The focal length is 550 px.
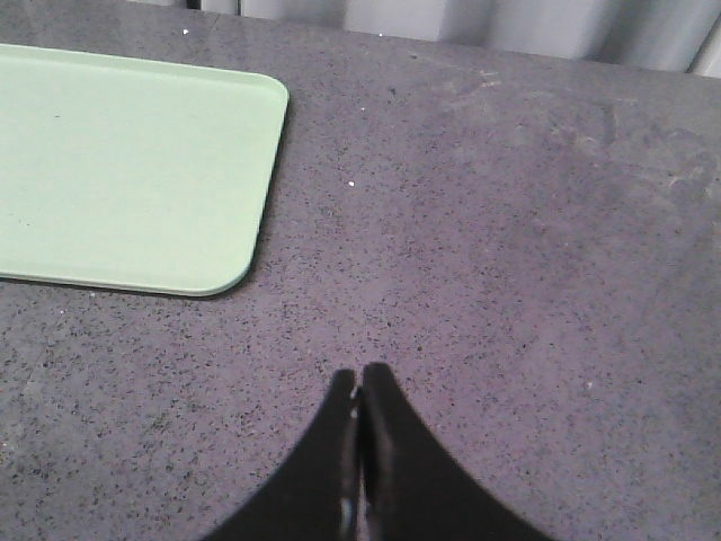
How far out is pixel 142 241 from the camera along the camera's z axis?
1.333 feet

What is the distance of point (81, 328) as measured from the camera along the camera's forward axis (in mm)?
357

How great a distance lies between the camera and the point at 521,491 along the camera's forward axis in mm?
317

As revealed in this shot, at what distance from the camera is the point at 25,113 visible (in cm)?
48.6

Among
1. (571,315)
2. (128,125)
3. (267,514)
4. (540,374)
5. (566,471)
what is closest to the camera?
(267,514)

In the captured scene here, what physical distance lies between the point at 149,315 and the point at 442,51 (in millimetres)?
449

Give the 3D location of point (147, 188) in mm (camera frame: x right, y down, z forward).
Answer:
(-167, -54, 442)

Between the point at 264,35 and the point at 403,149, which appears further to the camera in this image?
the point at 264,35

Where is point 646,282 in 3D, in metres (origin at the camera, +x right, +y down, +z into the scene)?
(0.223, 0.019, 0.431)

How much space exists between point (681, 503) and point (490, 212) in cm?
24.2

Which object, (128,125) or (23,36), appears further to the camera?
(23,36)

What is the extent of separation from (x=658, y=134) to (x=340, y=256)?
371mm

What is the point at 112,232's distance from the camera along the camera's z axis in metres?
0.409

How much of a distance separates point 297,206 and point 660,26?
1.579 feet

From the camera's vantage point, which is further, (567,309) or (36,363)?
(567,309)

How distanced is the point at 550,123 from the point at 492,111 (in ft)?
0.191

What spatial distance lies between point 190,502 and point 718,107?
648 millimetres

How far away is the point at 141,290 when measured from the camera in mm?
375

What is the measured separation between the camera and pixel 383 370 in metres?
0.112

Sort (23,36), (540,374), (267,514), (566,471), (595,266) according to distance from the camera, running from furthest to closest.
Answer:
1. (23,36)
2. (595,266)
3. (540,374)
4. (566,471)
5. (267,514)

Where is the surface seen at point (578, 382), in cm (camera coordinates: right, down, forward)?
(14.5, 8.2, 36.7)

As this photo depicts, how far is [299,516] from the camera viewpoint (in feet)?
0.214

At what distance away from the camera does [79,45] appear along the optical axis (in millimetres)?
568
